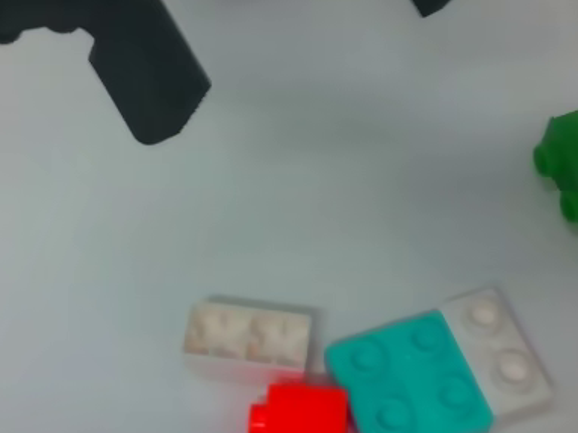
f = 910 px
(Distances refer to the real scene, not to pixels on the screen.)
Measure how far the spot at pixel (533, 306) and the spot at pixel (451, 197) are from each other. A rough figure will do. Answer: Around 38 mm.
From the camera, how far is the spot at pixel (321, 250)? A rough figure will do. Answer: Around 250 mm.
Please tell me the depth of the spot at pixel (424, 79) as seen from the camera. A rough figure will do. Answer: Around 280 mm.
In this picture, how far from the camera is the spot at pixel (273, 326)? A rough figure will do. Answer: Around 230 mm.
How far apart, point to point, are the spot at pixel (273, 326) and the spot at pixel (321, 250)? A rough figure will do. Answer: Around 30 mm.
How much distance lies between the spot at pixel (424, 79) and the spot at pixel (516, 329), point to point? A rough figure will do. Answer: Around 84 mm.
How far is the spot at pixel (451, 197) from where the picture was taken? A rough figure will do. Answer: Around 258 mm.
